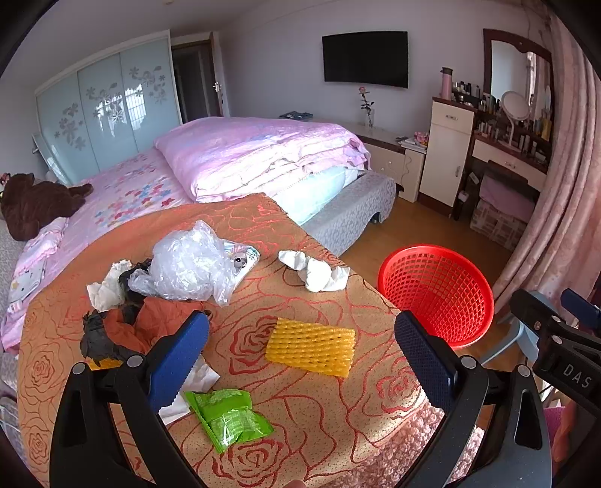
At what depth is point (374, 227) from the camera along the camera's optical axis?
1.33 m

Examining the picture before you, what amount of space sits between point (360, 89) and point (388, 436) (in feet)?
6.54

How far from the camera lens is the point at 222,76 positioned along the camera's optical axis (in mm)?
3204

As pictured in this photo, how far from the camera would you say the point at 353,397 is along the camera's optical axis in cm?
16.8

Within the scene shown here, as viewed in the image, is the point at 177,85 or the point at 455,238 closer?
the point at 455,238

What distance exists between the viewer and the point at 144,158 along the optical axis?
1.49 meters

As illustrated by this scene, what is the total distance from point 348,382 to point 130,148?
12.577 ft

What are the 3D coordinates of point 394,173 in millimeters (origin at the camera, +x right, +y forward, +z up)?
(697, 1560, 566)

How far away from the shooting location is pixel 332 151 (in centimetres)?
96.5

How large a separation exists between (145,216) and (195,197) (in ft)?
0.80

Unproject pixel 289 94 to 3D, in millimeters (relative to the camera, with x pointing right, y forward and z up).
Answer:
(-134, 2424, 1946)

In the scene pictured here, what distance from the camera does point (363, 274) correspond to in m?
1.07

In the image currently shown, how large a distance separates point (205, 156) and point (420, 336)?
0.87m

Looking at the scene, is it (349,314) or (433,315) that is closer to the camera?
(349,314)

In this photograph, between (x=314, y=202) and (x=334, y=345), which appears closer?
(x=334, y=345)

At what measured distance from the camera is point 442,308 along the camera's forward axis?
0.41 m

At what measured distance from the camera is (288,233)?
1.145 ft

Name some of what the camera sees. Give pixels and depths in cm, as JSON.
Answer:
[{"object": "rose-patterned orange cover", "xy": [301, 413], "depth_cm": 16.0}]
